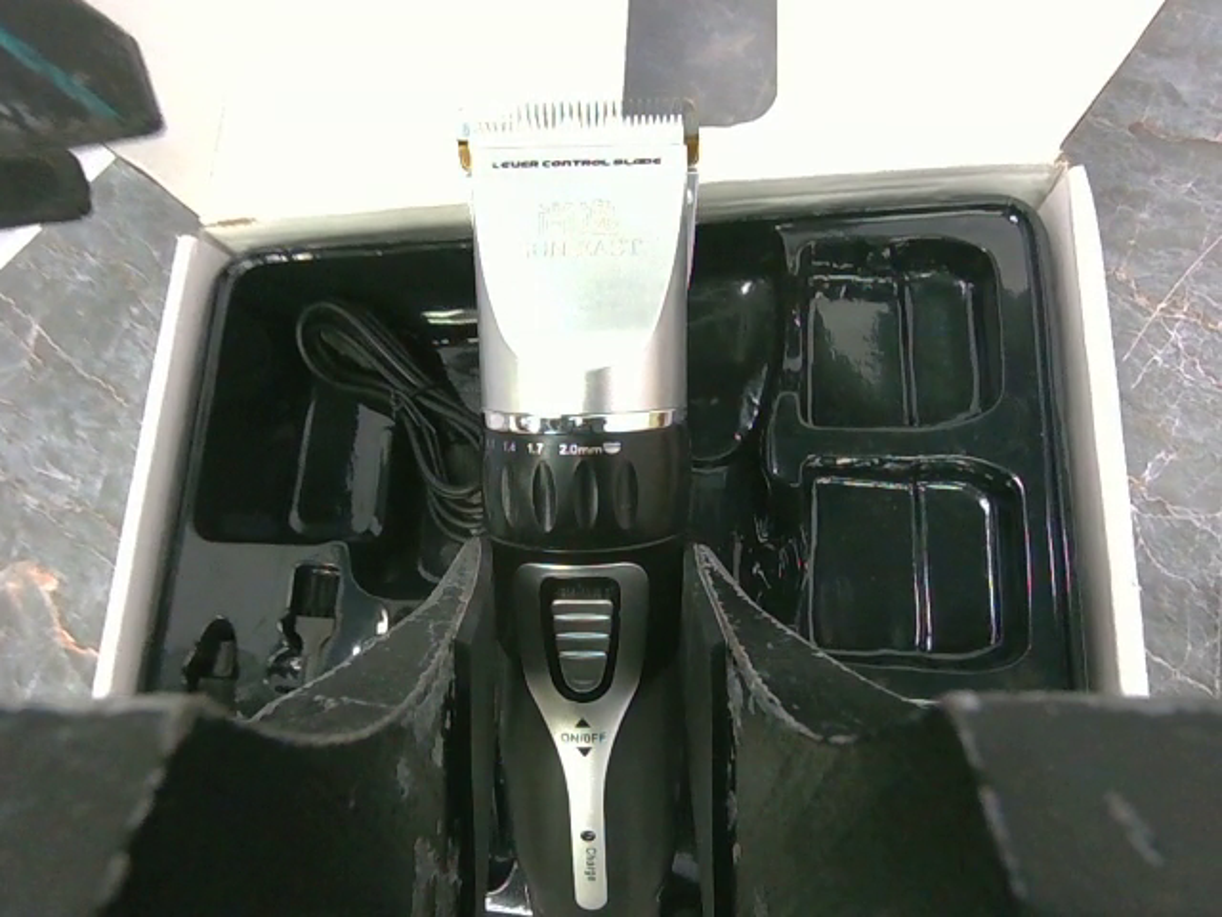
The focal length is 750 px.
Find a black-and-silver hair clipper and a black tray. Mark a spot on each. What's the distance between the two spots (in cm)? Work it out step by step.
Black-and-silver hair clipper: pixel (583, 186), depth ≈ 12.9 cm
Black tray: pixel (881, 501), depth ≈ 19.9 cm
Gap in the image plane ≈ 9.7 cm
Depth gap = 19.9 - 12.9 = 7.0 cm
Straight-line distance = sqrt(gap in the image plane^2 + depth gap^2) = sqrt(9.7^2 + 7.0^2) = 12.0 cm
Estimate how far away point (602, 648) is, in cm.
13.0
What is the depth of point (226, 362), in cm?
24.7
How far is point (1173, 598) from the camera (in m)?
0.214
